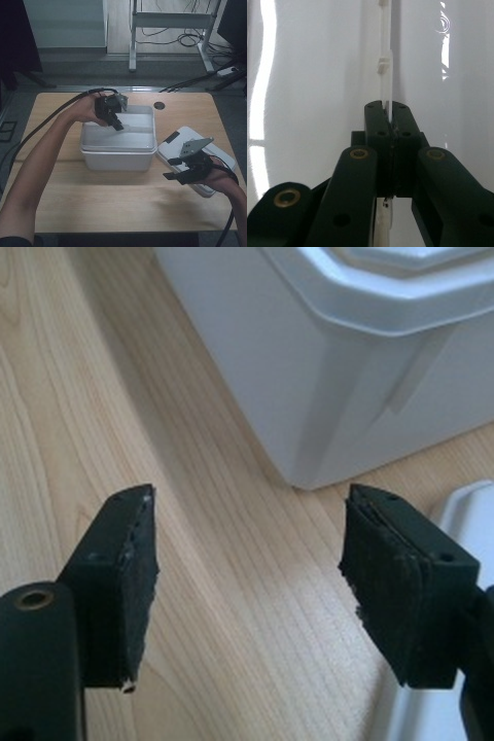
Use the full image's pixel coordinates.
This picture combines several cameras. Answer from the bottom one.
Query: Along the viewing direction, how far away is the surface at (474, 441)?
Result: 0.248 m
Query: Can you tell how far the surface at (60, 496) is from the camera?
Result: 0.219 m
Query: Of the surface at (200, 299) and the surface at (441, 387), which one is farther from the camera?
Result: the surface at (200, 299)
